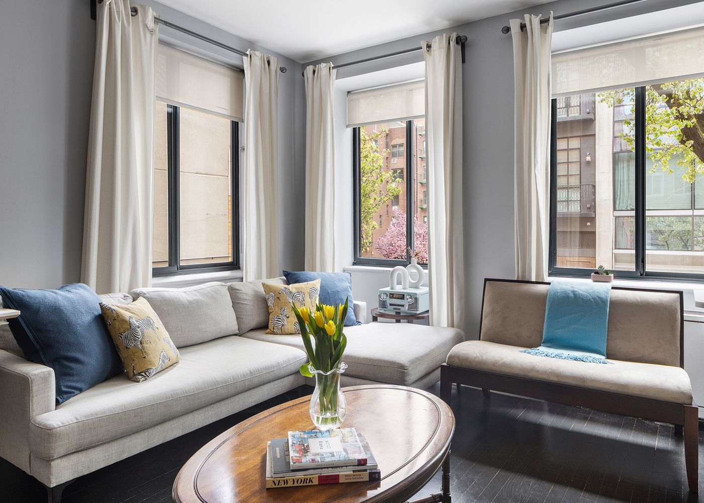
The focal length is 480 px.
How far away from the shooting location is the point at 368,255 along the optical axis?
472 centimetres

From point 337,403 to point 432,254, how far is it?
87.2 inches

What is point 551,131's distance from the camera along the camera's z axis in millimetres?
3668

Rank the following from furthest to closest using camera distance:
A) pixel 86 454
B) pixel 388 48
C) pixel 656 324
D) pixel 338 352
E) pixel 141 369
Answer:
pixel 388 48 → pixel 656 324 → pixel 141 369 → pixel 86 454 → pixel 338 352

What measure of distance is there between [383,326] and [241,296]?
107 cm

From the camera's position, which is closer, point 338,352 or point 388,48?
point 338,352

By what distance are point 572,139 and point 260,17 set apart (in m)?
2.50

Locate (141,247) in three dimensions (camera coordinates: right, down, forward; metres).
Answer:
(-1.37, -0.02, 3.12)

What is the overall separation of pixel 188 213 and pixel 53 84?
1307 mm

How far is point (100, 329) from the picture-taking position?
231 cm

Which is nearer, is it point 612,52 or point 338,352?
point 338,352

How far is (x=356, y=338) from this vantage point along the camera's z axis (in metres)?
3.26

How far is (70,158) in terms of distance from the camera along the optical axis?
289 cm

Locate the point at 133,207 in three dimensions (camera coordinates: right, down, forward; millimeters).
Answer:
(-1389, -280, 3055)

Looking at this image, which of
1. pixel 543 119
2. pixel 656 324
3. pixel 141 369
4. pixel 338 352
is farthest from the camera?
pixel 543 119

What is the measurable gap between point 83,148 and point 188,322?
1.25m

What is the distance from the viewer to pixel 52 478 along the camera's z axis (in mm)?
1819

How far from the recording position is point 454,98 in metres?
3.59

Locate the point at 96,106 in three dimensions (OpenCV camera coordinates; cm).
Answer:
(-154, -87, 289)

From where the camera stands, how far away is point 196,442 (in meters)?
2.65

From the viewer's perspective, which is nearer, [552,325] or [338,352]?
[338,352]

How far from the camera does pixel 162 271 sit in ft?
11.8

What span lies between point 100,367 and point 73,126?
5.06 ft
